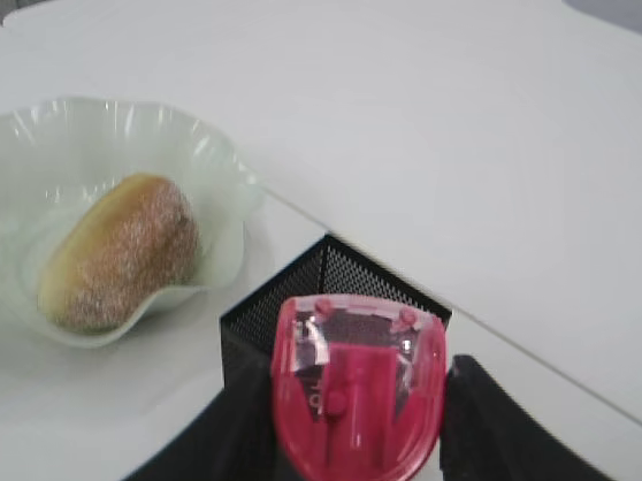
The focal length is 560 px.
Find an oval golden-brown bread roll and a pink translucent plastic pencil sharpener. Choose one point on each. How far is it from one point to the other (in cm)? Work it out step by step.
Oval golden-brown bread roll: at (121, 250), depth ~ 32.0 cm
Pink translucent plastic pencil sharpener: at (356, 403), depth ~ 11.1 cm
Gap in the image plane ~ 13.8 cm
Depth gap = 32.0 - 11.1 = 20.9 cm
Total distance = sqrt(gap in the image plane**2 + depth gap**2) = sqrt(13.8**2 + 20.9**2) = 25.0 cm
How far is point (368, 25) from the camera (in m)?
0.708
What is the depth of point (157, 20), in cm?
66.4
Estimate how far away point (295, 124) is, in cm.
53.5
